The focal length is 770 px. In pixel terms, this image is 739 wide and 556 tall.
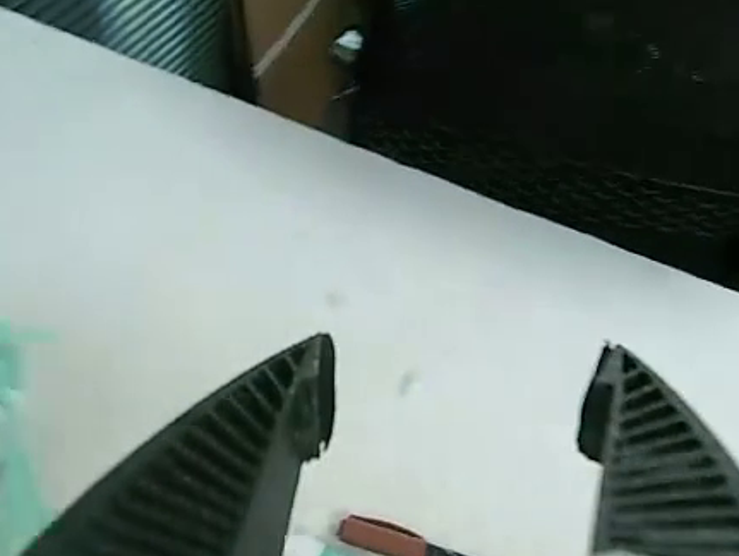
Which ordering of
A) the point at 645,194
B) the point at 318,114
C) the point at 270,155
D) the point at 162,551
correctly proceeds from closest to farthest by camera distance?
1. the point at 162,551
2. the point at 270,155
3. the point at 645,194
4. the point at 318,114

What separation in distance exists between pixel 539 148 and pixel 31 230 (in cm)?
39.6

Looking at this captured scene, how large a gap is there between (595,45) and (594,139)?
101mm

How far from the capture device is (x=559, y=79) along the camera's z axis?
1.885 ft

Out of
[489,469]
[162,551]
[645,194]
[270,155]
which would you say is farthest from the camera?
[645,194]

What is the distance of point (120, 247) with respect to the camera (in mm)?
460

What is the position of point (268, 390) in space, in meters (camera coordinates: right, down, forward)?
(-0.015, 0.017, 0.119)

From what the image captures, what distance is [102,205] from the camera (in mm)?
478

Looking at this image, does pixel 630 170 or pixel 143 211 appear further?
pixel 630 170

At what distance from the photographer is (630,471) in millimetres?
98

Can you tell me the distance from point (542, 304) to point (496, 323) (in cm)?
3.3

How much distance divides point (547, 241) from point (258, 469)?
1.351ft

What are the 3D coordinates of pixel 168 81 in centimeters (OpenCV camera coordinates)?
(-14.4, -14.1, 55.0)

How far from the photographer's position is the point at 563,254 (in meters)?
0.485

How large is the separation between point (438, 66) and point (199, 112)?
215 mm

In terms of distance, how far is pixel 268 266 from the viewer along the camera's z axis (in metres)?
0.461

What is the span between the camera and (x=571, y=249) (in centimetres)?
48.9

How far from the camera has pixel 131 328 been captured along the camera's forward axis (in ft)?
1.406

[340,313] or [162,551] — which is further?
[340,313]

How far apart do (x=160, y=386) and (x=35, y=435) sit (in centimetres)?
6.2

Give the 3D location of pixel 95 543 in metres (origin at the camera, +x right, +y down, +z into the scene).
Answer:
(-0.030, 0.029, 0.088)

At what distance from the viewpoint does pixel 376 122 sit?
0.743 m
